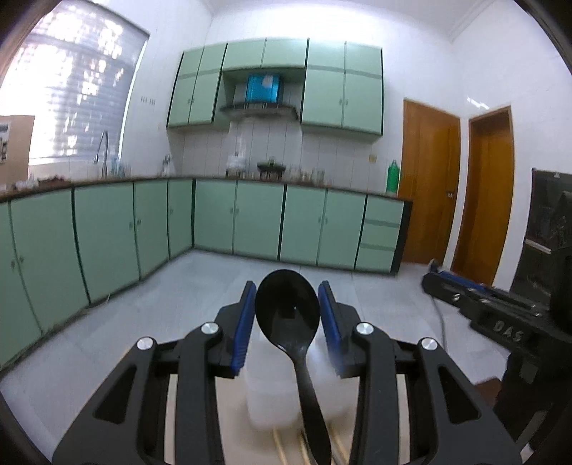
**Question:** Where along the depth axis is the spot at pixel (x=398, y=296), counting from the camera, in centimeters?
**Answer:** ~163.4 cm

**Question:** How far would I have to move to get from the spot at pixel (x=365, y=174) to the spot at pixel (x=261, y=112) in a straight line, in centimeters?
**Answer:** ~133.7 cm

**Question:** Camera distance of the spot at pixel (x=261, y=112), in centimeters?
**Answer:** ~200.1 cm

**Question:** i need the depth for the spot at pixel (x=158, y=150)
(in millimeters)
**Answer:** ~2039 mm

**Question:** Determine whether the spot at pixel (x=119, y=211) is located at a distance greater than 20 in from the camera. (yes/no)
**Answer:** yes

